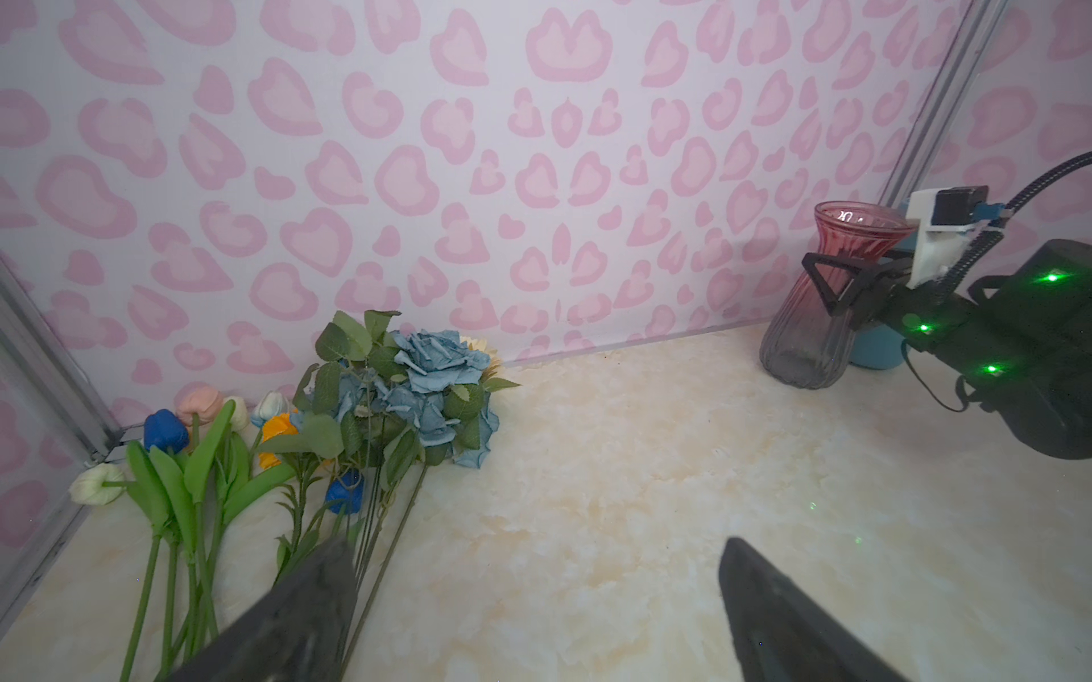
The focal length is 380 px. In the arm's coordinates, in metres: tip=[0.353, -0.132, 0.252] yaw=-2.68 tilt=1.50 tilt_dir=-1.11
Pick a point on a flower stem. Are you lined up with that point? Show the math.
Flower stem: pixel (153, 555)
Going straight down, the gripper lands: below the image
Error right in the image ~ -0.303 m
Error up in the image ~ 0.133 m
Image right, in the arm's axes = (cos(yaw), sin(yaw)) = (cos(-2.68), sin(-2.68)) = (-0.895, -0.445)
Image up, in the arm's axes = (-sin(yaw), cos(yaw)) = (0.445, -0.895)
Move = error right * image right + error up * image up = -0.303 * (-0.895, -0.445) + 0.133 * (0.445, -0.895) = (0.330, 0.016) m
New position = tip + move = (0.353, -0.132) + (0.330, 0.016) = (0.683, -0.116) m
Distance to move = sqrt(0.330**2 + 0.016**2) = 0.330 m
Lined up (within 0.02 m)? 0.330 >= 0.02, so no
